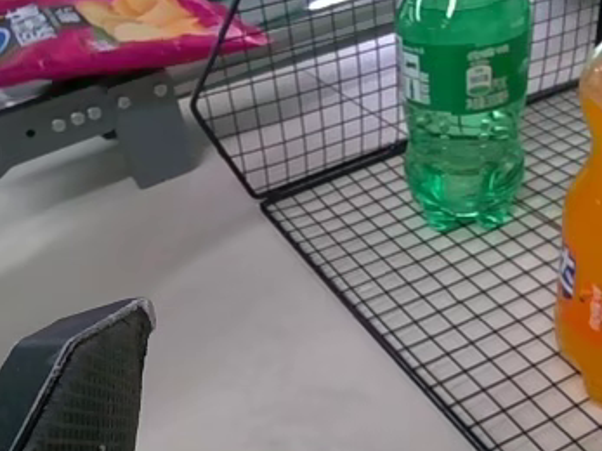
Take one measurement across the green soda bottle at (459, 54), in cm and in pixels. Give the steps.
True size: about 6.0 cm
Endpoints: (401, 54), (530, 54)
Size in the image = 530 - 401 = 129 px
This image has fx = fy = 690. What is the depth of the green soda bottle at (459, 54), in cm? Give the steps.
Depth = focal length * true size / size in the image = 690 * 6.0 / 129 = 32.1 cm
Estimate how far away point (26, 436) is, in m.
0.065
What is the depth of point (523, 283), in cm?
32.5
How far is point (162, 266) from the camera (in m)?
0.376
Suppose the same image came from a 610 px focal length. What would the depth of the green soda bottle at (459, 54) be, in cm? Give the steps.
Depth = focal length * true size / size in the image = 610 * 6.0 / 129 = 28.4 cm
